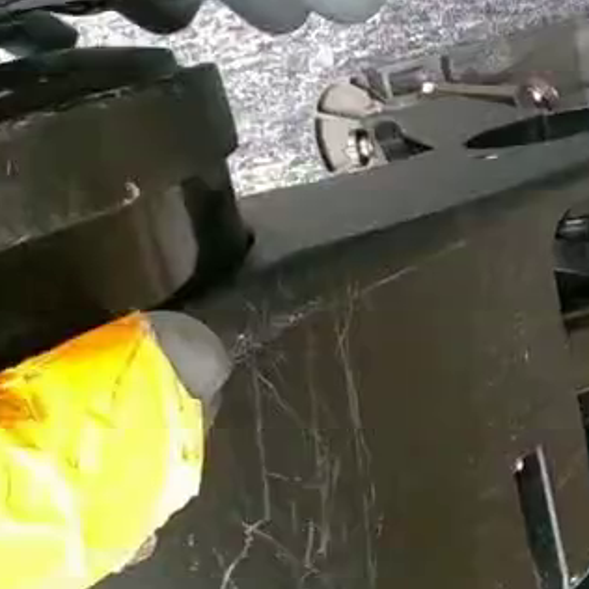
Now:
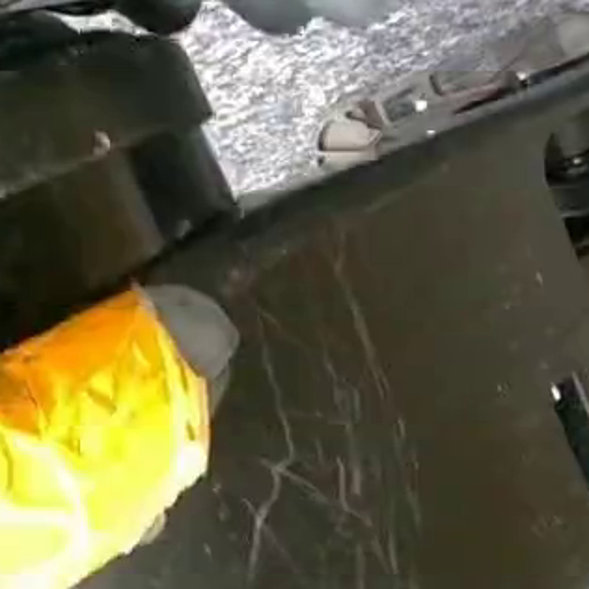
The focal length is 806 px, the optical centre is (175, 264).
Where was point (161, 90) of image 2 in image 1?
[192, 130]
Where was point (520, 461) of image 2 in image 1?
[476, 529]
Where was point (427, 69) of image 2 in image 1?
[440, 50]
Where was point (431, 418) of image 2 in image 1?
[402, 486]
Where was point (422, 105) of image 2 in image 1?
[428, 87]
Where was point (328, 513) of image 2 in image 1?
[292, 570]
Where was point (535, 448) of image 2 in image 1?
[492, 518]
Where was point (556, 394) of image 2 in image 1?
[519, 465]
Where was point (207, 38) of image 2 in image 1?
out of view
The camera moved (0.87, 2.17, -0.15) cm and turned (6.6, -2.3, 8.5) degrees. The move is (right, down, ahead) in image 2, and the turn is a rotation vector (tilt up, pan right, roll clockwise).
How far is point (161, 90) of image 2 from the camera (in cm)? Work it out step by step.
Same point in image 1: (192, 130)
Lens distortion: small
Without the rotation = (192, 130) rotated by (-6.6, 2.3, -8.5) degrees = (211, 220)
Shift in y = 220 - 90 = 130 px
Pixels from centre = 220 - 264 = -44 px
Depth = (focal length · move down - pixels from centre · move ahead) / shift = (806 · 2.17 - (-44) · (-0.15)) / 130 = (1749.02 - 6.6) / 130 = 1742.42 / 130 = 13.4 cm
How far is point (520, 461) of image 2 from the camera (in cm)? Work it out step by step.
Same point in image 1: (476, 529)
Lens distortion: small
Without the rotation = (476, 529) rotated by (-6.6, 2.3, -8.5) degrees = (573, 588)
Shift in y = 588 - 461 = 127 px
Pixels from centre = 588 - 264 = 324 px
Depth = (focal length · move down - pixels from centre · move ahead) / shift = (806 · 2.17 - 324 · (-0.15)) / 127 = (1749.02 - (-48.6)) / 127 = 1797.62 / 127 = 14.2 cm
